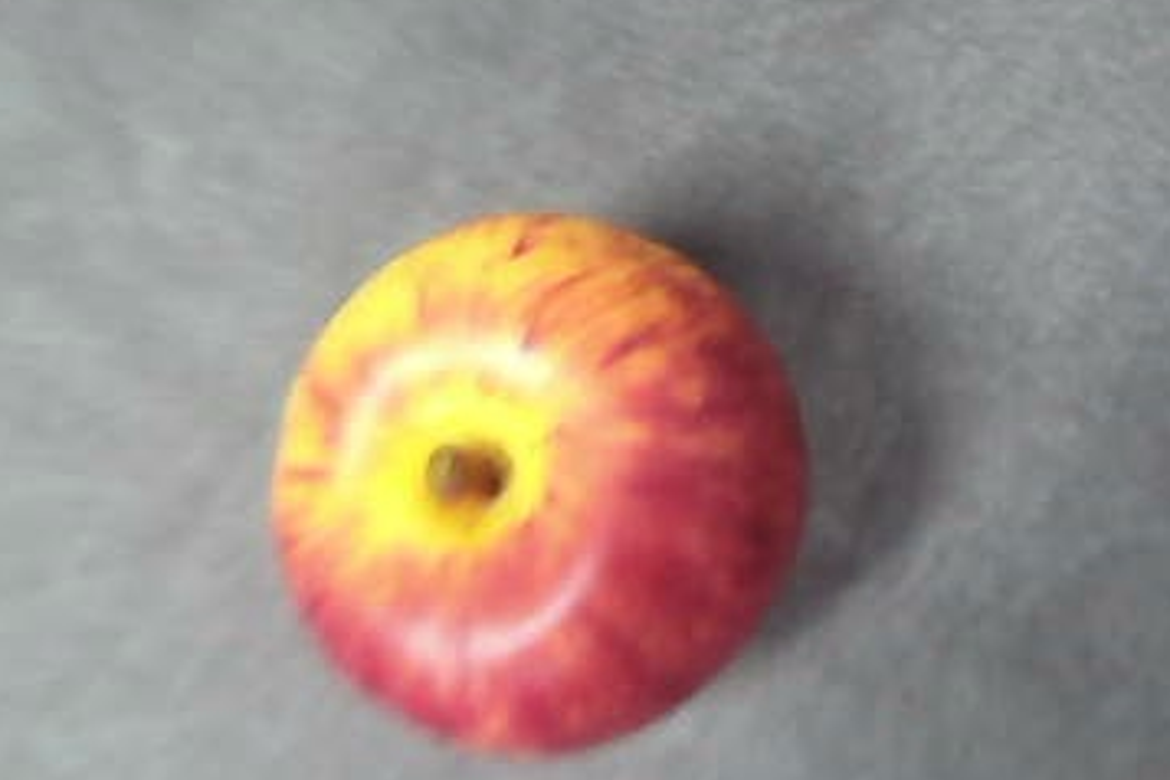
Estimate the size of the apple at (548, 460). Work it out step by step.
Real size ≈ 7.0 cm
Edges: (404, 709), (670, 253)
Size in pixels = √((670 − 404)² + (709 − 253)²) = 528 px
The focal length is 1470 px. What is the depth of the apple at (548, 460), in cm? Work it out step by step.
Depth = focal length × real size ÷ size in pixels = 1470 × 7.0 ÷ 528 = 19.5 cm
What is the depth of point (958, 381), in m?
0.234
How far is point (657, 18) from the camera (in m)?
0.251
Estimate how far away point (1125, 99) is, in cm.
22.7
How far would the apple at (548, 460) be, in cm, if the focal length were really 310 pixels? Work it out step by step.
Depth = focal length × real size ÷ size in pixels = 310 × 7.0 ÷ 528 = 4.1 cm
